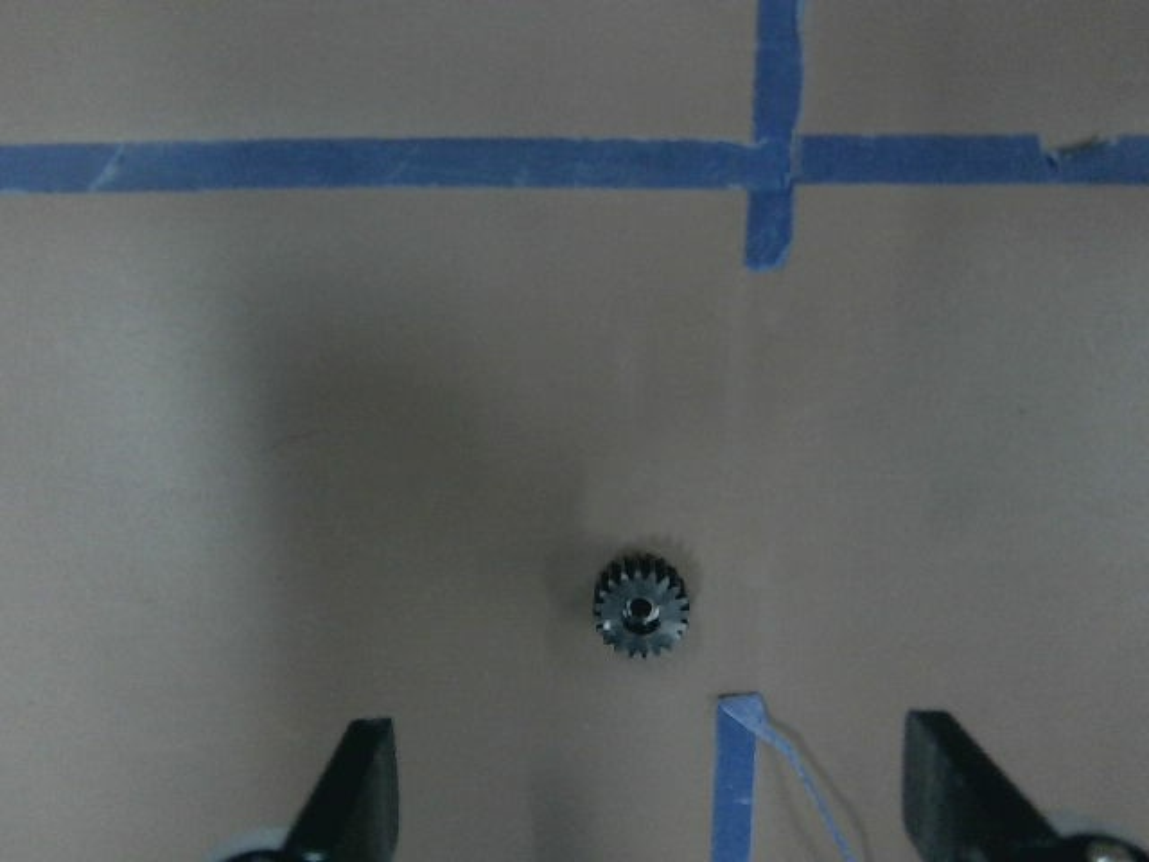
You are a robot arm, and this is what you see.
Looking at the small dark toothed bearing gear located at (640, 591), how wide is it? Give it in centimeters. About 2.1 cm across.
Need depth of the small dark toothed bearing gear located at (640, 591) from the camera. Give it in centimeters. I'd estimate 18.8 cm.
